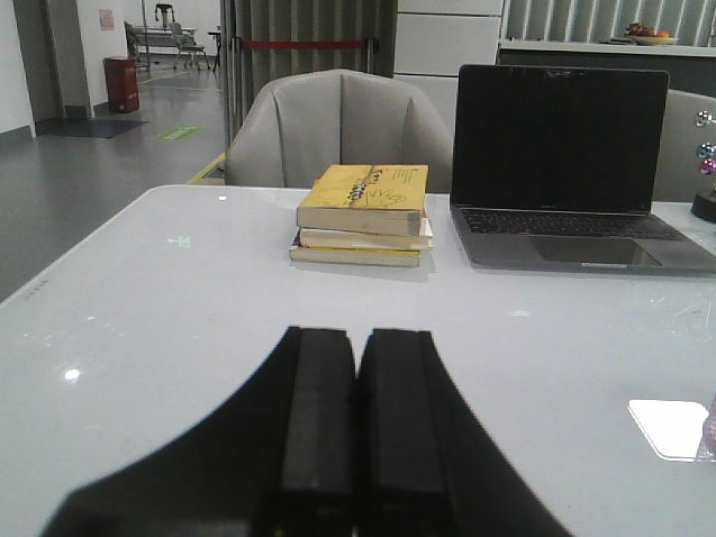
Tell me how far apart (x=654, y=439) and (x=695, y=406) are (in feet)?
0.205

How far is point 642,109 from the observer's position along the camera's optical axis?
2.578 ft

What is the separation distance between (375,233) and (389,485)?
22.17 inches

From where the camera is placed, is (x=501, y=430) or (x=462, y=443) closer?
(x=462, y=443)

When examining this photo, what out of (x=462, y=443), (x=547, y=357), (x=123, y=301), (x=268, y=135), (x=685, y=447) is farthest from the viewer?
(x=268, y=135)

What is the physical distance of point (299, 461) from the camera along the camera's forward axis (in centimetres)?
7.7

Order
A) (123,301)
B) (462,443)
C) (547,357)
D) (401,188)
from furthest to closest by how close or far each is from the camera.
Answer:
(401,188)
(123,301)
(547,357)
(462,443)

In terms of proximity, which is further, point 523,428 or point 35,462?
point 523,428

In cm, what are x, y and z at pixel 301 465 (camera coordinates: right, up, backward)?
(-0.8, -2.6, -7.6)

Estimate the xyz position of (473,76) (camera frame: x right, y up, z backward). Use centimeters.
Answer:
(16.5, 27.2, -77.5)

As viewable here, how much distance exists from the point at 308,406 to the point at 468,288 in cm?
52.5

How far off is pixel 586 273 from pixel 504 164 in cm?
23.9

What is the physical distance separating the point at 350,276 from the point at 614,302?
277 mm

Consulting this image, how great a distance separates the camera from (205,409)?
40.4 centimetres

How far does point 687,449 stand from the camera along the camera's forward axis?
383mm

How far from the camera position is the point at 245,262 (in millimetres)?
643

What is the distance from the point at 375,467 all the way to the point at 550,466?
0.331 meters

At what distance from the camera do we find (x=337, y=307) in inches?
21.58

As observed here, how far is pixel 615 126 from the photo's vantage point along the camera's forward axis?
792mm

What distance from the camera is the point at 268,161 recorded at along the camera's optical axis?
1100mm

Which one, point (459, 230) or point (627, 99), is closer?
point (459, 230)

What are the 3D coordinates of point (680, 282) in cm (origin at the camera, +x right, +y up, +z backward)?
(36.2, -1.5, -62.4)

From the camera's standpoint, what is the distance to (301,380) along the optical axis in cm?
9.6
